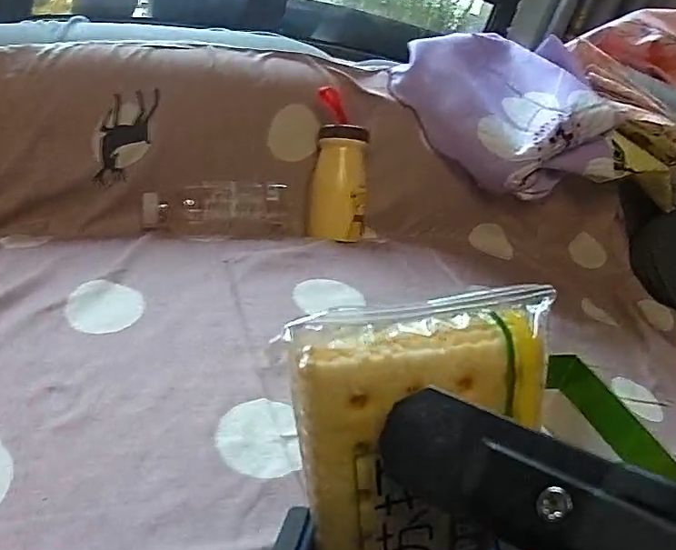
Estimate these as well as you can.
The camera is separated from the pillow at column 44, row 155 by 56 centimeters.
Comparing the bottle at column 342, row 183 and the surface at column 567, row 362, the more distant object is the bottle at column 342, row 183.
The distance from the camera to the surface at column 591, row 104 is 71 centimeters.
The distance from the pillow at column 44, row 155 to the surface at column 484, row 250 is 58 centimeters.
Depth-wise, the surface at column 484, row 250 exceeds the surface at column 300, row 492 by 44 centimeters.
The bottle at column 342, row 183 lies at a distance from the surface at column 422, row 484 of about 59 centimeters.
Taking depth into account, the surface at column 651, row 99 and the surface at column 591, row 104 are 15 centimeters apart.
